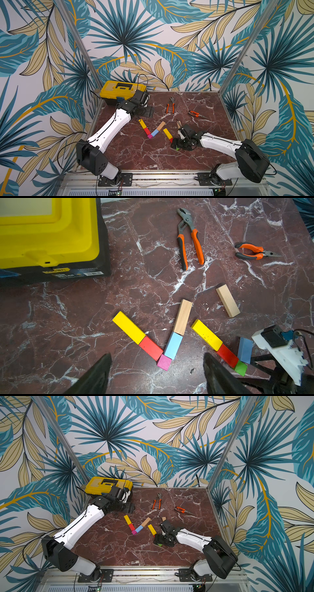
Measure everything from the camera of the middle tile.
Operator: Does the plain-wood bar seen at <228, 300> appear on the left or right relative to the tool tip?
Robot: right
Operator: Is the plain-wood bar seen at <228, 300> still farther away than 400 mm along the line the tool tip is pointing?
Robot: No.
